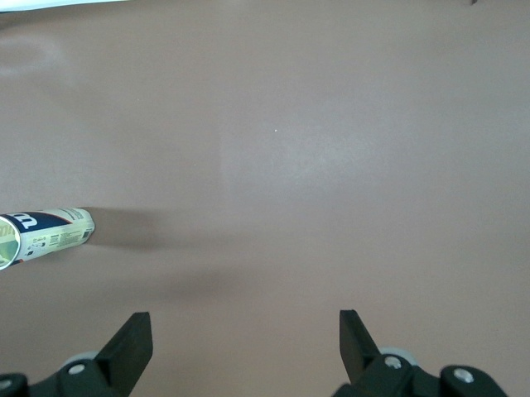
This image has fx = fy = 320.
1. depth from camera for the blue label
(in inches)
18.0 inches.
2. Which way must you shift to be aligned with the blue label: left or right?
Left.
